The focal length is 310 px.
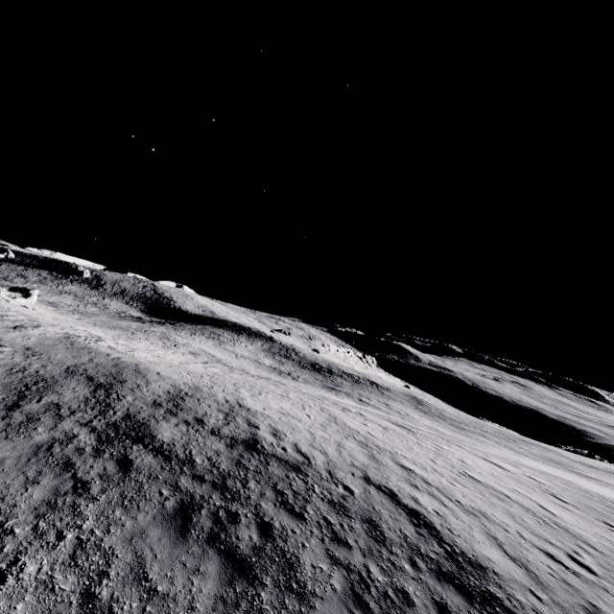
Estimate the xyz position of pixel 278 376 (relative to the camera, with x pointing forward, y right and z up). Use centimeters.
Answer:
(4994, -460, -1131)

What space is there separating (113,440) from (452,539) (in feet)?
33.7

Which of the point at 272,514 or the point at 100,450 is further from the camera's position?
the point at 100,450

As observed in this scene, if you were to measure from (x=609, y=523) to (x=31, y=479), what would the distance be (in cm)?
2211

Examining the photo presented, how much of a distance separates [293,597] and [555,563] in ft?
28.9

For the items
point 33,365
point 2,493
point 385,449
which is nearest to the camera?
point 2,493

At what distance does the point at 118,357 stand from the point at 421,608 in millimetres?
15873

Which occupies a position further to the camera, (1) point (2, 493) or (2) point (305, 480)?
(2) point (305, 480)

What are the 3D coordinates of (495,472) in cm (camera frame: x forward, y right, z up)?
(1653, 1015, -891)

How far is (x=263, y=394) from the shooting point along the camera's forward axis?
18531 mm

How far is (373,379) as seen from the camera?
2830 inches

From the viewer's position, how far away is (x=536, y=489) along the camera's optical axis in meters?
15.7

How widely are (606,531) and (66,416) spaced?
21247mm

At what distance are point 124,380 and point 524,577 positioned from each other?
15.2 metres

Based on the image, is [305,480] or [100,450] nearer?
[100,450]

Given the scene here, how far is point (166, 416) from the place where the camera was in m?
11.1

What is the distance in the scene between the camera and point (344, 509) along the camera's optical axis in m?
8.81

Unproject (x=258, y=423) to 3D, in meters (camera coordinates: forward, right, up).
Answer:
(12.92, -2.04, -4.91)

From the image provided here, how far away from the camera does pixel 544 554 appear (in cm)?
964

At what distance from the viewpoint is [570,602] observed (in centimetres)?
783

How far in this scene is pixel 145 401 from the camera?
11867 millimetres

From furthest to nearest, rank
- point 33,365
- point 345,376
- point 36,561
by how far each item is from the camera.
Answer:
point 345,376
point 33,365
point 36,561

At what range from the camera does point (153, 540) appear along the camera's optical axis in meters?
6.29
